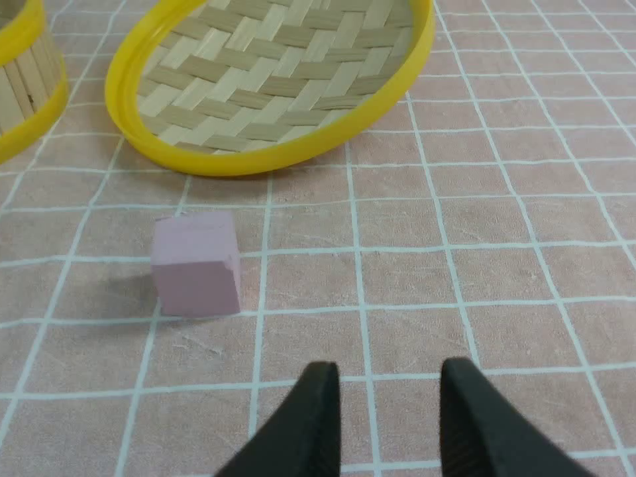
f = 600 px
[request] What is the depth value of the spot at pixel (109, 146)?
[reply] Around 39.7cm.
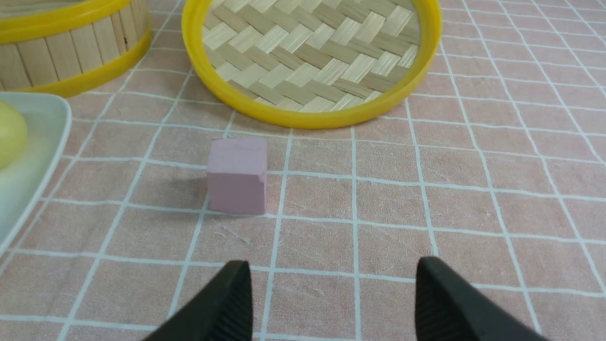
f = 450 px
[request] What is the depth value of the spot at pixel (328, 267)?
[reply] Around 26.0cm.
